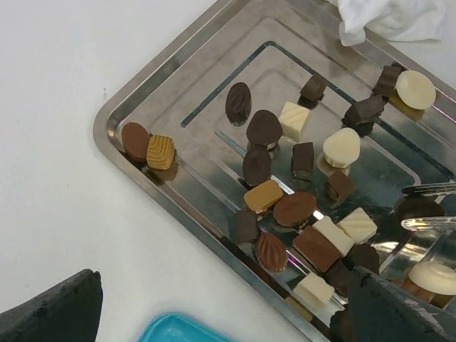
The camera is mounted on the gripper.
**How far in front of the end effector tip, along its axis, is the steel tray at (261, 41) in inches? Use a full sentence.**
Along the gripper's pointing direction, the steel tray at (261, 41) lies ahead of the fingertips by 13 inches.

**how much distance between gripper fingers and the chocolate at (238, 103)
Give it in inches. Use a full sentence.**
The Euclidean distance from the gripper fingertips to the chocolate at (238, 103) is 11 inches.

